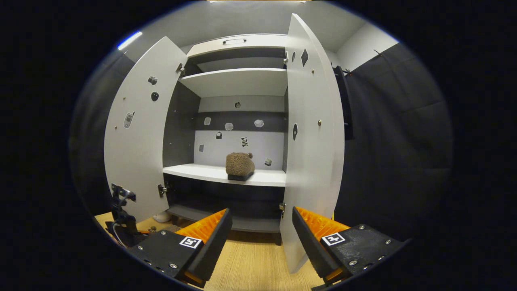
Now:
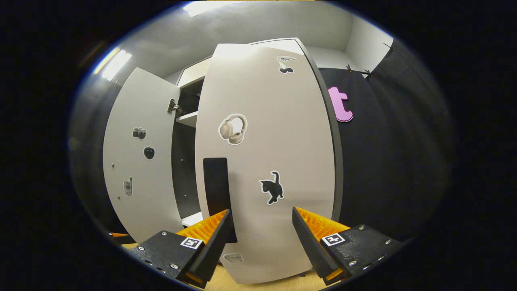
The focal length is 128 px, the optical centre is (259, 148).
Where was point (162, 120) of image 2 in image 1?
[170, 76]
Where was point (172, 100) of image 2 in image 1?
[180, 64]
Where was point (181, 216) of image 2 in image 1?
[163, 165]
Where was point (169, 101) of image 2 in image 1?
[178, 64]
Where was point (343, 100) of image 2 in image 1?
hidden
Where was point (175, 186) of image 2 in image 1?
[165, 132]
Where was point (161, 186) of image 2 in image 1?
[155, 128]
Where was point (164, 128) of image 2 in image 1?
[170, 82]
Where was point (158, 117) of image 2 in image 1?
[168, 73]
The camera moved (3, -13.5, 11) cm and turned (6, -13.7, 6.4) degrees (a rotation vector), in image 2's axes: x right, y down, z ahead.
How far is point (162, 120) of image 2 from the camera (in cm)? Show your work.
In image 1: (170, 76)
Lens distortion: too large to triangulate
Depth by eye: about 31.2 cm
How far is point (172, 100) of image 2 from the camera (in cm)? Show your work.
In image 1: (180, 64)
Lens distortion: too large to triangulate
Depth by eye: about 33.9 cm
